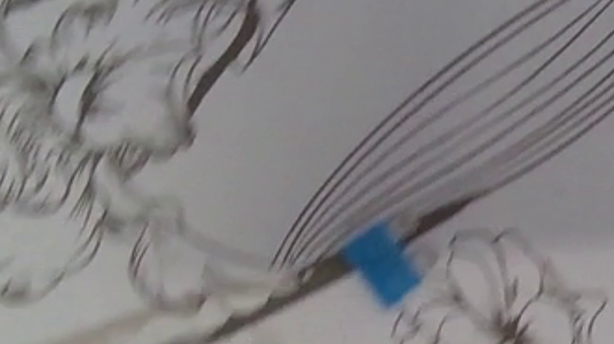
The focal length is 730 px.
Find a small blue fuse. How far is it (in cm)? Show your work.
Pixel: (374, 251)
Edges: (361, 235), (405, 295)
Apparent size = sqrt((405 - 361)**2 + (295 - 235)**2) = 74 px
True size ~ 1.9 cm
Depth = focal length * true size / apparent size = 730 * 1.9 / 74 = 18.7 cm
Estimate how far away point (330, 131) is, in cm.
17.8
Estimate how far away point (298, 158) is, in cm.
17.8
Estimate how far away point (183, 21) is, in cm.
17.2
